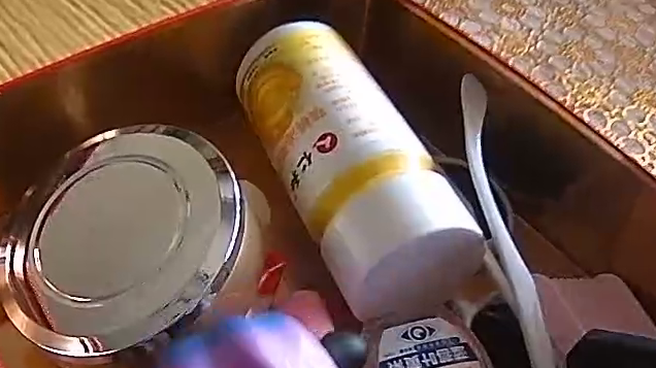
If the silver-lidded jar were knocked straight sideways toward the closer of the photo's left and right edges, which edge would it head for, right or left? left
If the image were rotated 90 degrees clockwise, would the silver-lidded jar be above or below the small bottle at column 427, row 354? above
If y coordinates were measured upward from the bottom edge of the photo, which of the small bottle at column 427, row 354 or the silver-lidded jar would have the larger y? the silver-lidded jar
